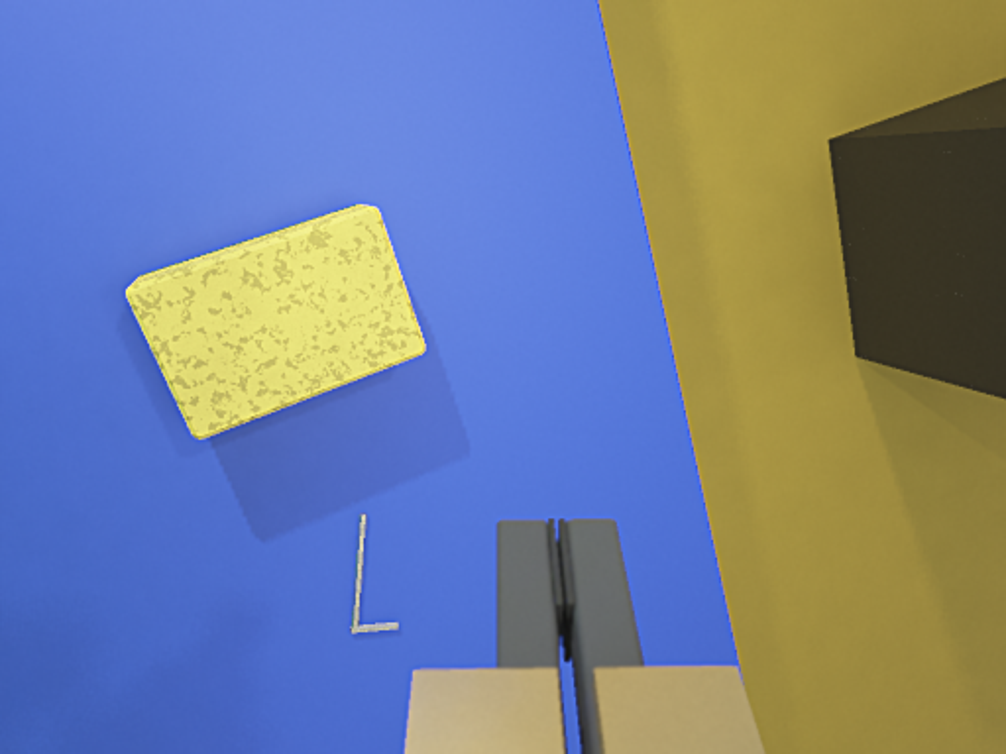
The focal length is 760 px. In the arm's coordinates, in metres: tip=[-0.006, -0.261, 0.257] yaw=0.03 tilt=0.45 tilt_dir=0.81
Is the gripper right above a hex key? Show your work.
Hex key: pixel (358, 586)
Where the gripper would land: (366, 335)
Gap right in the image ≈ -0.006 m
Gap up in the image ≈ -0.137 m
Image right, in the arm's axes = (cos(yaw), sin(yaw)) = (cos(0.03), sin(0.03)) = (1.000, 0.030)
Image up, in the arm's axes = (-sin(yaw), cos(yaw)) = (-0.030, 1.000)
Move = gap right · image right + gap up · image up = -0.006 · (1.000, 0.030) + (-0.137) · (-0.030, 1.000) = (-0.002, -0.137) m
Target = tip + move = (-0.006, -0.261) + (-0.002, -0.137) = (-0.008, -0.398) m
Distance to move = √((-0.002)² + (-0.137)²) = 0.137 m
Lined up (within 0.02 m)? 0.137 ≥ 0.02, so no
